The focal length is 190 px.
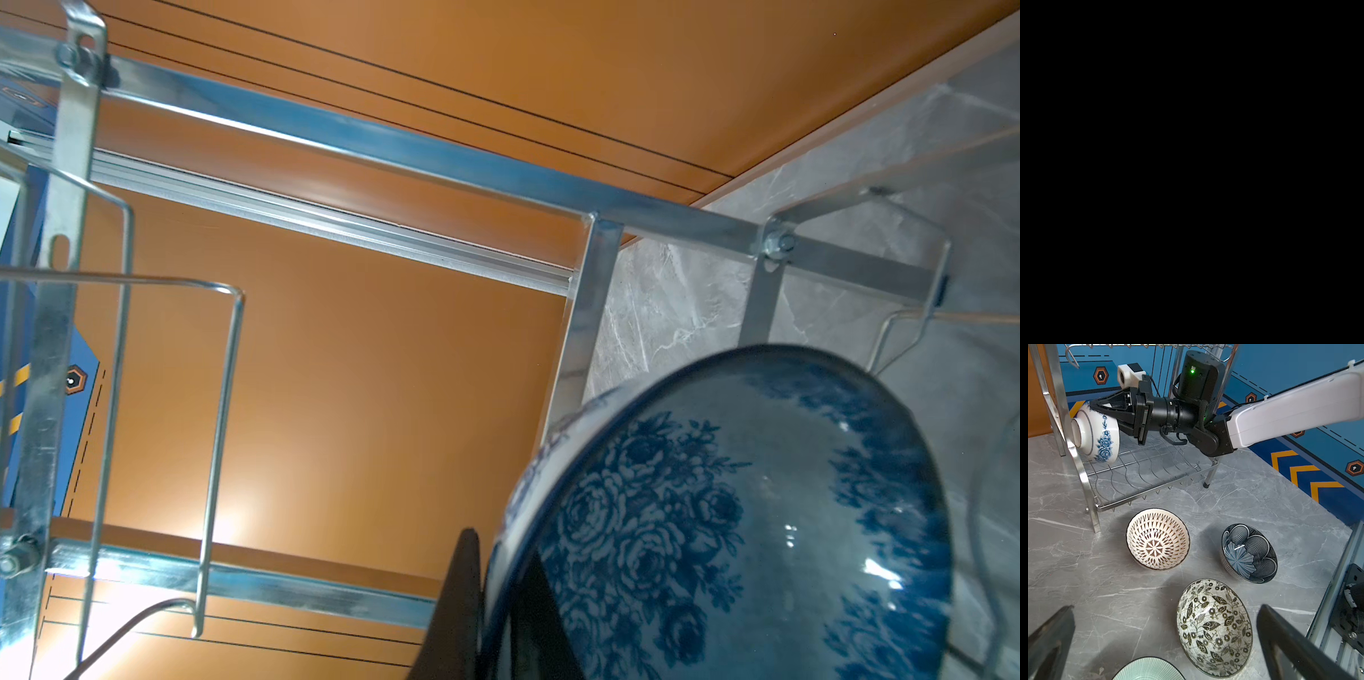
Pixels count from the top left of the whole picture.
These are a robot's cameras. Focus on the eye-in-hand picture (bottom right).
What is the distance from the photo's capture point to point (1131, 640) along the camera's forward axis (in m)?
0.272

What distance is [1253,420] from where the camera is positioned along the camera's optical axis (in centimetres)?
31.7

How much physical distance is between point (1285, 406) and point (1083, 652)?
0.433 metres

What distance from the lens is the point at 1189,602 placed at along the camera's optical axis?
317mm

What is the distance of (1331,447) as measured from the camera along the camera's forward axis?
66.6 centimetres

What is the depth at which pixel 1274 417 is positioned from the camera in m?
0.304

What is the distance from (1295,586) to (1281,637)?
0.404 meters

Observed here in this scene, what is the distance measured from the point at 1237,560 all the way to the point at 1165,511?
17.9cm

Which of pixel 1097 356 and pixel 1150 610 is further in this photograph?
pixel 1097 356

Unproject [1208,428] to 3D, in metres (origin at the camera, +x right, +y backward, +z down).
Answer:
(0.019, -0.349, -0.144)

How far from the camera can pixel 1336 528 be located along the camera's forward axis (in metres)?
0.615

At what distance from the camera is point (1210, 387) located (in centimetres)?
31.8

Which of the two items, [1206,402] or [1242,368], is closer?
[1206,402]

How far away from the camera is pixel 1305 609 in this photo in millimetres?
416

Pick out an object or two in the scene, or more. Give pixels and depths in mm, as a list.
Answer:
- dish rack (1151, 475): 485 mm

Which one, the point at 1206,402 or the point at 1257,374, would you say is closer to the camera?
the point at 1206,402

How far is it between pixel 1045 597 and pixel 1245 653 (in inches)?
11.90

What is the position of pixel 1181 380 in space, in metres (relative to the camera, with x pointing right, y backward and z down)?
(-0.027, -0.325, -0.214)
